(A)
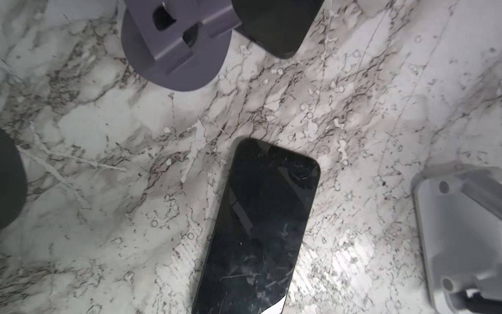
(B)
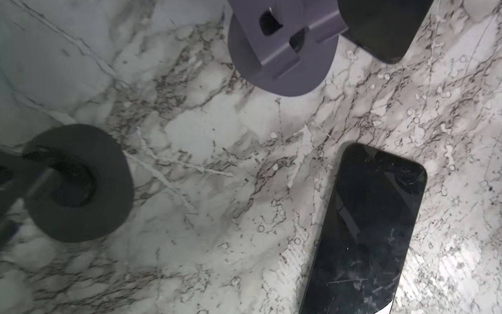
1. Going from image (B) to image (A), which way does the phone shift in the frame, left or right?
Left
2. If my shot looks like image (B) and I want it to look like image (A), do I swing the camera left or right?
Right
